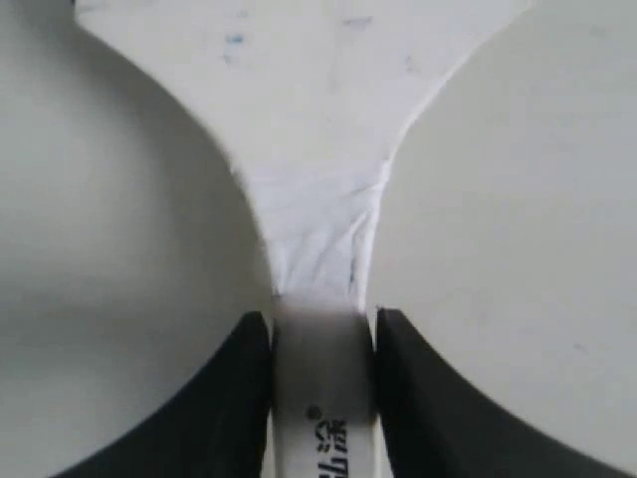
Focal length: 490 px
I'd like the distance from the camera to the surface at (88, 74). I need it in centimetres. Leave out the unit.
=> 12.3
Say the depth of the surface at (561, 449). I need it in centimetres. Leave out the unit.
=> 6.3
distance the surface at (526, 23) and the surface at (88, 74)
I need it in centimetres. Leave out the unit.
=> 10.8
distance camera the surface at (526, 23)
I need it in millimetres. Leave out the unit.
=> 118
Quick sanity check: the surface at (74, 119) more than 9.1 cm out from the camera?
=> Yep.
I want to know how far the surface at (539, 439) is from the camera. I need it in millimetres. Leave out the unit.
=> 66
